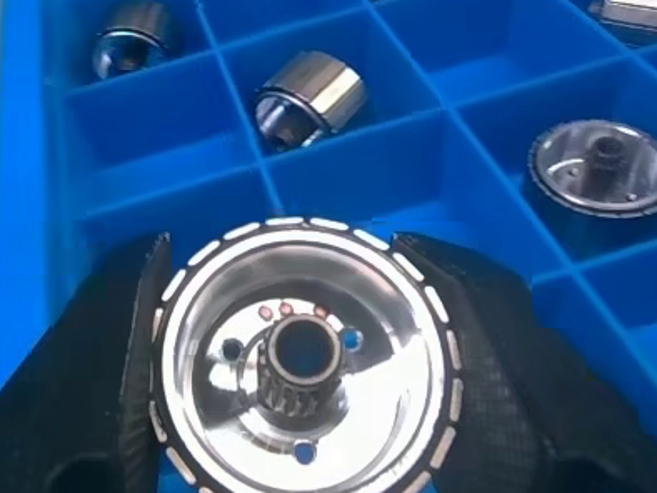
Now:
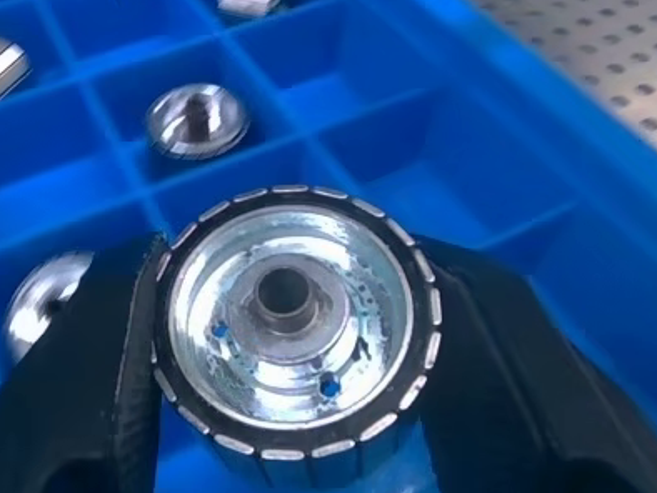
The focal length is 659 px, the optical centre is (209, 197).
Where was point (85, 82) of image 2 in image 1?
[454, 111]
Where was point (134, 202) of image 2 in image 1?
[557, 279]
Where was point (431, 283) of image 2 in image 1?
on the gripper
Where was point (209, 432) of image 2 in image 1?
on the gripper
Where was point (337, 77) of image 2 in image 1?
out of view
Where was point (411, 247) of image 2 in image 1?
on the gripper
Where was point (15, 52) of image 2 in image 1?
[353, 75]
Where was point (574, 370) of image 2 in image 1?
on the gripper
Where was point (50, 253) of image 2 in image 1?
hidden
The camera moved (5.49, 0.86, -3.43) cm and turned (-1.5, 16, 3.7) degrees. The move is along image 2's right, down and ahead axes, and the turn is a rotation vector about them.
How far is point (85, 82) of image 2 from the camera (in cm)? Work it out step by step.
Same point in image 1: (454, 111)
Lens distortion: small
With the camera's turn undone = (454, 111) rotated by (1.5, -16, -3.7) degrees = (254, 90)
Disparity in x = 254 - 85 = 169 px
Pixels from centre = 254 - 209 = 45 px
Depth = (focal length * move right - pixels from centre * move ahead) / disparity = (659 * 5.49 - 45 * (-3.43)) / 169 = (3617.91 - (-154.35)) / 169 = 3772.26 / 169 = 22.3 cm
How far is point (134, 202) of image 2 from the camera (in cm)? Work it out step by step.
Same point in image 1: (557, 279)
Lens distortion: small
With the camera's turn undone = (557, 279) rotated by (1.5, -16, -3.7) degrees = (350, 240)
Disparity in x = 350 - 134 = 216 px
Pixels from centre = 350 - 209 = 141 px
Depth = (focal length * move right - pixels from centre * move ahead) / disparity = (659 * 5.49 - 141 * (-3.43)) / 216 = (3617.91 - (-483.63)) / 216 = 4101.54 / 216 = 19.0 cm
